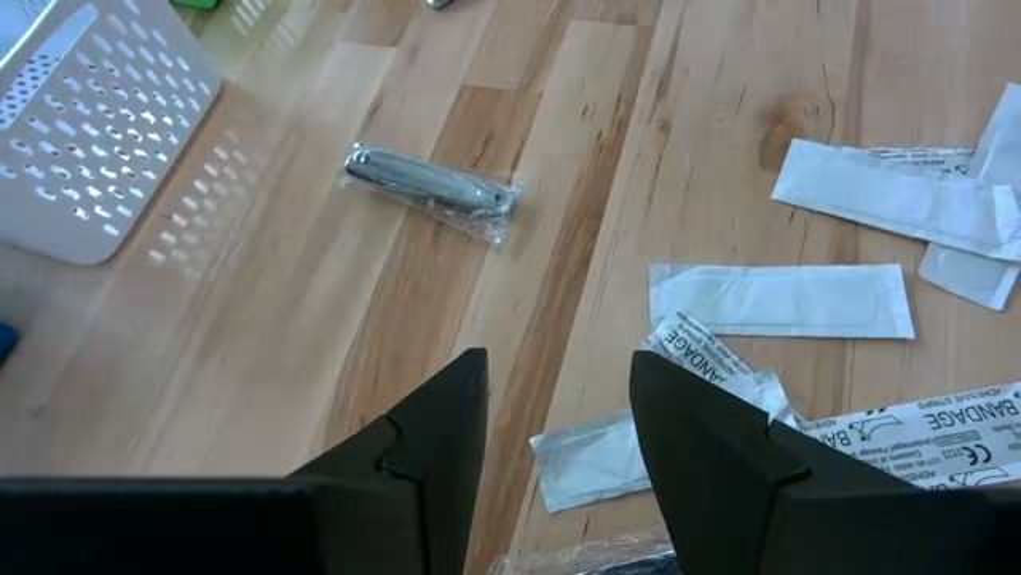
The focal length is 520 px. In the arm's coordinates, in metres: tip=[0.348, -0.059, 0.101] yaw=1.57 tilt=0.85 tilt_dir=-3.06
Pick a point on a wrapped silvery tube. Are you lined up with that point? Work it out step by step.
Wrapped silvery tube: at (429, 182)
Where the gripper would land if lowered vertically: (566, 459)
Error right in the image ≈ -0.054 m
Error up in the image ≈ 0.116 m
Image right, in the arm's axes = (cos(yaw), sin(yaw)) = (cos(1.57), sin(1.57)) = (0.001, 1.000)
Image up, in the arm's axes = (-sin(yaw), cos(yaw)) = (-1.000, 0.001)
Move = error right × image right + error up × image up = -0.054 × (0.001, 1.000) + 0.116 × (-1.000, 0.001) = (-0.116, -0.054) m
New position = tip + move = (0.348, -0.059) + (-0.116, -0.054) = (0.232, -0.113) m
Distance to move = √((-0.116)² + (-0.054)²) = 0.128 m
Lined up (within 0.02 m)? 0.128 ≥ 0.02, so no
